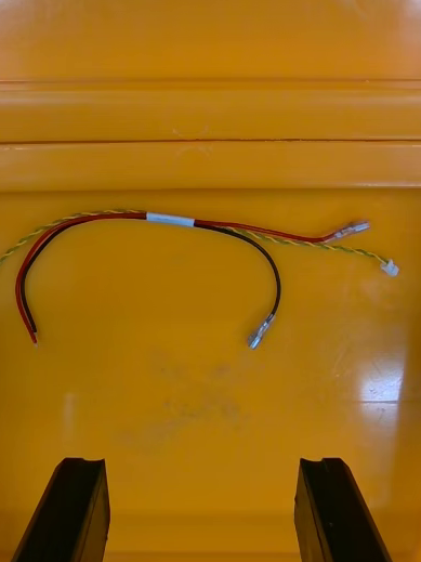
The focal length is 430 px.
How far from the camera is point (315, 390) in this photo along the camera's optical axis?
250 mm

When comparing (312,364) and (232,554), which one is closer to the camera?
(312,364)

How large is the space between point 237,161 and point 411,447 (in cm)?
22.8

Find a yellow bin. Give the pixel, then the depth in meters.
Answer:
(214, 395), 0.251 meters

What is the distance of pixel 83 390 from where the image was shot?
0.813ft

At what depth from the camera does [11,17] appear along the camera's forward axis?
0.171 metres

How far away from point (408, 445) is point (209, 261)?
0.573ft

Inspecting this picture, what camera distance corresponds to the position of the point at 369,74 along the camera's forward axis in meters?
0.184

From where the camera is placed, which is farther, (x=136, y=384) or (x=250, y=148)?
(x=136, y=384)

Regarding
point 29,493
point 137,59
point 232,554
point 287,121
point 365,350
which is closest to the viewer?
point 287,121

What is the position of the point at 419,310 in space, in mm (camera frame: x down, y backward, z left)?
(15, -230, -112)

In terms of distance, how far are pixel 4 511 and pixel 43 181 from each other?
0.838 ft

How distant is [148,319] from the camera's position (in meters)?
0.230

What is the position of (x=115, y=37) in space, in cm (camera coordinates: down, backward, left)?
(-10.3, -17.5, 4.0)

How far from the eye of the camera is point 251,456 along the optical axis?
27.0cm

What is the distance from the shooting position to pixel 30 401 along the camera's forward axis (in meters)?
0.251

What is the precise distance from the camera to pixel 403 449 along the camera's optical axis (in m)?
0.270

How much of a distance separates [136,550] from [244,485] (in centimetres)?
9.6
